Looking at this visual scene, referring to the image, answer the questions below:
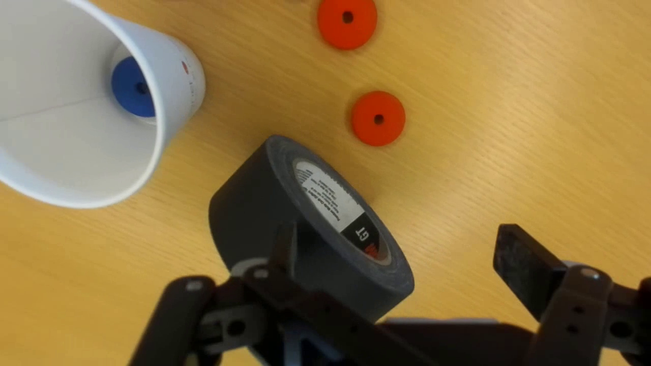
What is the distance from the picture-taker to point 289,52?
0.244 m

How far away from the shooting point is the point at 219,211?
0.191m

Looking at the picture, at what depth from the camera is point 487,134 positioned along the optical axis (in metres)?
0.266

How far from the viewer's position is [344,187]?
25.8cm

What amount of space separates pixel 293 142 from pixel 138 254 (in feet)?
0.540

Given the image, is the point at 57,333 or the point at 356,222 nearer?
the point at 356,222

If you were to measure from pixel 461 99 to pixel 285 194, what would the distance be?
155mm

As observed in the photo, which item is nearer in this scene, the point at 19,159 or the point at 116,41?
the point at 19,159

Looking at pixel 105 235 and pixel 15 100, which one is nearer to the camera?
pixel 15 100

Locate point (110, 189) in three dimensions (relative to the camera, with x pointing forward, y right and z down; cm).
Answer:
(17.1, -10.0, 0.2)

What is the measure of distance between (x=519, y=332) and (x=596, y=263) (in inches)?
10.94

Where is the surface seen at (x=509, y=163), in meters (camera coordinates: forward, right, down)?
(0.275, 0.134, -0.016)

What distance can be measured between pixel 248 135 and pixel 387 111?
98 mm

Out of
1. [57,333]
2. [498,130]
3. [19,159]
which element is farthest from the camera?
[57,333]

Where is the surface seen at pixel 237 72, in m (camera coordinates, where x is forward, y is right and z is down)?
(0.249, -0.060, -0.075)

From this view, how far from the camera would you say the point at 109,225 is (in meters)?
0.291

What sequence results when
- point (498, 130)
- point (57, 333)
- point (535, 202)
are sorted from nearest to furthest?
point (498, 130) < point (535, 202) < point (57, 333)

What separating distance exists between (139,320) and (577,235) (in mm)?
373

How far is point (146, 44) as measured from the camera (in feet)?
0.515

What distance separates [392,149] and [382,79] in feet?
0.164

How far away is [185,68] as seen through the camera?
0.208 metres

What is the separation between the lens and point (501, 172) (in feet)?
0.911

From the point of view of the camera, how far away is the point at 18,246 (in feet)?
0.976
